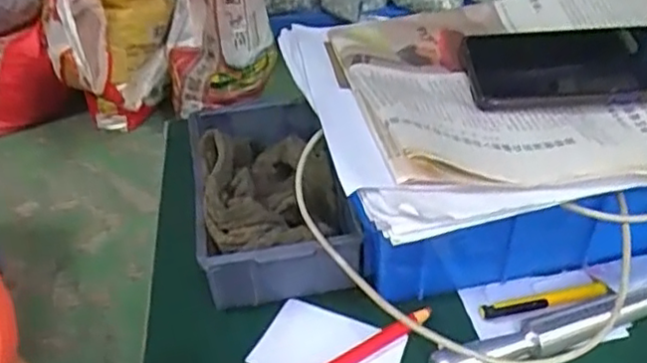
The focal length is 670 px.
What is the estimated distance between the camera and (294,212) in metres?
0.41

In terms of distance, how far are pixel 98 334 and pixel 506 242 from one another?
115.9 centimetres

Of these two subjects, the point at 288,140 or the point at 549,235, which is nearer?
the point at 549,235

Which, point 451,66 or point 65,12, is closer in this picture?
point 451,66

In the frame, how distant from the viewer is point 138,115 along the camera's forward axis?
75.49 inches

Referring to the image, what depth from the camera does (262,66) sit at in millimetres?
1723

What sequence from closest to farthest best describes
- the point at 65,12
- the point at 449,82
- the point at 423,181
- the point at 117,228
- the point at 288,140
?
the point at 423,181
the point at 449,82
the point at 288,140
the point at 117,228
the point at 65,12

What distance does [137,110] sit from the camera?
6.226ft

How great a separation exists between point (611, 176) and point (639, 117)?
2.47 inches

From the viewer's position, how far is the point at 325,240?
1.270 feet

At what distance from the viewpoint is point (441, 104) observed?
1.249 ft

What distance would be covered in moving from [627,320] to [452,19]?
232 millimetres

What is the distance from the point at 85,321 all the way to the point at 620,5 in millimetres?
1252

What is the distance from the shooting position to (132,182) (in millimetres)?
1680

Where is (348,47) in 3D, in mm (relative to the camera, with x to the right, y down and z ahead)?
(17, -88, 441)

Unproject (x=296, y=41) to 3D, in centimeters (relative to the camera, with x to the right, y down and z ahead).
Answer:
(-1.9, -9.7, 46.8)

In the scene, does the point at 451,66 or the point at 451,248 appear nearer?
the point at 451,248

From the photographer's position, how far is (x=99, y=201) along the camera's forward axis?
166.3 cm

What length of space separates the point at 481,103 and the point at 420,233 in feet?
0.37

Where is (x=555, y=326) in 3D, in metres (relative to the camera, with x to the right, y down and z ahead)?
(0.134, 0.084, 0.377)

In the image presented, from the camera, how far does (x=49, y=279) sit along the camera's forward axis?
155.3 centimetres

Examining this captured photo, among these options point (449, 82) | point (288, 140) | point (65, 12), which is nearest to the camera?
point (449, 82)
